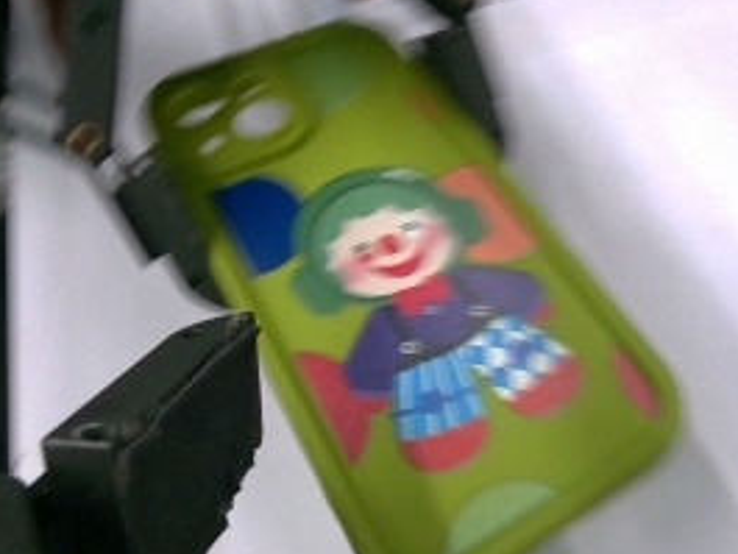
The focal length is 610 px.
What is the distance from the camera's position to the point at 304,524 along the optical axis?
0.185 meters

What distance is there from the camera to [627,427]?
116 millimetres

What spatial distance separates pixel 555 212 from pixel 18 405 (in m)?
0.203

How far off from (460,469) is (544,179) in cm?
15.2

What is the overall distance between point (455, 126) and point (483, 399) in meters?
0.075

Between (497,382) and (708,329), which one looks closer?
(497,382)

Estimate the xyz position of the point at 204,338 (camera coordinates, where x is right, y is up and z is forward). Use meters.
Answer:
(-0.021, -0.008, 0.082)

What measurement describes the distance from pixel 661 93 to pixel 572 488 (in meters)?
0.204

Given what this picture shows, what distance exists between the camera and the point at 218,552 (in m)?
0.185

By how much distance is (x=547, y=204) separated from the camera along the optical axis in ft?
0.753

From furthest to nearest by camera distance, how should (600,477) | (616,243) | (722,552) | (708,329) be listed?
(616,243) → (708,329) → (722,552) → (600,477)

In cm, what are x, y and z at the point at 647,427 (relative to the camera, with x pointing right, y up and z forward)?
(5.6, -3.1, 11.5)

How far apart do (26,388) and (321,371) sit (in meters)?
0.146

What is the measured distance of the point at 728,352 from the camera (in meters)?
0.189

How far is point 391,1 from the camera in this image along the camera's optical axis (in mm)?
304

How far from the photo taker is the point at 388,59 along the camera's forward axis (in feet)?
0.564

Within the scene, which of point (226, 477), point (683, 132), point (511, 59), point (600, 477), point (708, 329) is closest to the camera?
point (226, 477)

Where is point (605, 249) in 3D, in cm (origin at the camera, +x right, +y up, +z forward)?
(8.8, 1.0, 21.6)

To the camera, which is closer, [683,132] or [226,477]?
[226,477]

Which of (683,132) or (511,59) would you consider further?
(511,59)

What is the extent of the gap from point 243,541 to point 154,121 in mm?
123

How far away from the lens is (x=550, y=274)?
0.136 meters

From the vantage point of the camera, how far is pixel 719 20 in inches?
10.57
